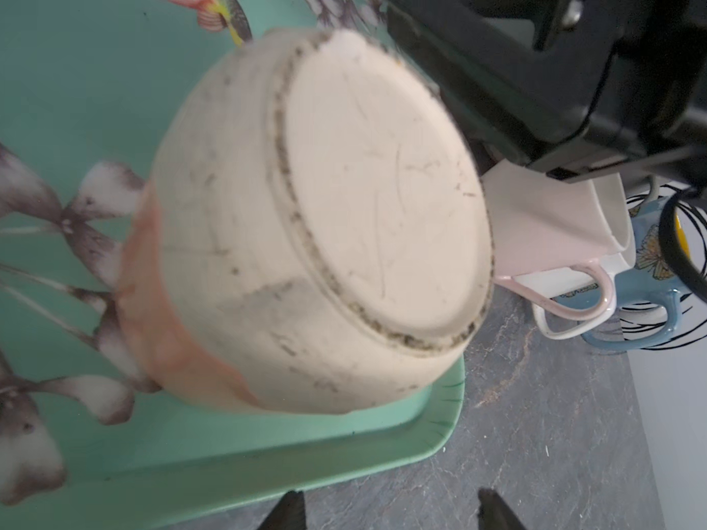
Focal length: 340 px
Q1. If the gripper moves 10in in the direction it points, is it still short of the handle @ x=669, y=301, or not?
Options: No | Yes
A1. No

Q2. Must the jaws be moved left so they line up with the handle @ x=669, y=301?
Options: Yes | No
A2. No

Q3. Where's the tray @ x=200, y=462 relative to the claw, left or right?
Options: left | right
A3. left

Q4. In order to align with the mug @ x=560, y=226, should the arm translate left or right?
Options: right | left
A4. right

Q5. what's the forward distance to the tray @ x=200, y=462 from the fingertips along the gripper's pointing direction
A5. 1in

